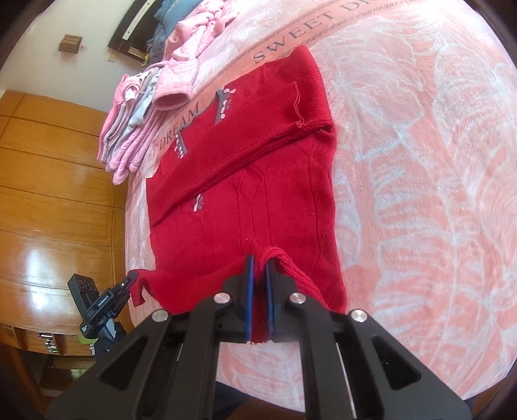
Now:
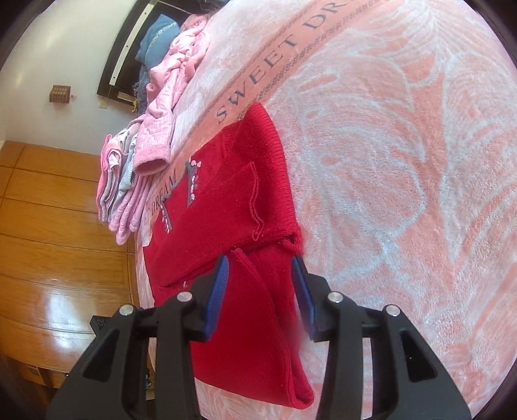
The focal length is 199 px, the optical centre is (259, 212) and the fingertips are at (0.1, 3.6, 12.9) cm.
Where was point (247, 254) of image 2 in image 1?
[284, 146]
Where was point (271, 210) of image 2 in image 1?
[313, 109]
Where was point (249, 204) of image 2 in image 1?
[293, 106]
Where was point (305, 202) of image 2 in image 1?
[338, 109]
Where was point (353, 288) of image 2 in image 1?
[379, 162]
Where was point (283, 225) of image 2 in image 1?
[324, 117]
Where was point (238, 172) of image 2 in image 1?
[282, 88]
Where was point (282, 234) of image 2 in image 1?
[323, 123]
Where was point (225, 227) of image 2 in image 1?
[264, 126]
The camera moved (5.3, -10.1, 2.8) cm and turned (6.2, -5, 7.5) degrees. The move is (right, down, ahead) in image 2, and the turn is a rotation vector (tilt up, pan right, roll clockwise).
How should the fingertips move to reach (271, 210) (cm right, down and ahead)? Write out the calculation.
Match in image 1: (313, 109)
Lens distortion: too large to triangulate
Depth by eye ≈ 17.6 cm
Right of the camera = (x - centre x) · depth / focal length = (271 - 259) · 17.6 / 199 = 1.1 cm
Down from the camera = (y - centre y) · depth / focal length = (210 - 212) · 17.6 / 199 = -0.2 cm
From the fingertips = (right, down, depth) - fingertips = (1.1, -0.2, 17.6) - (0.1, 3.6, 12.9) = (1.0, -3.8, 4.7) cm
Between the fingers? no
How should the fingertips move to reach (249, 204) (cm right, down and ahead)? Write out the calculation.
Match in image 1: (293, 106)
Lens distortion: too large to triangulate
Depth by eye ≈ 18.9 cm
Right of the camera = (x - centre x) · depth / focal length = (249 - 259) · 18.9 / 199 = -0.9 cm
Down from the camera = (y - centre y) · depth / focal length = (204 - 212) · 18.9 / 199 = -0.8 cm
From the fingertips = (right, down, depth) - fingertips = (-0.9, -0.8, 18.9) - (0.1, 3.6, 12.9) = (-1.0, -4.4, 6.0) cm
Between the fingers? no
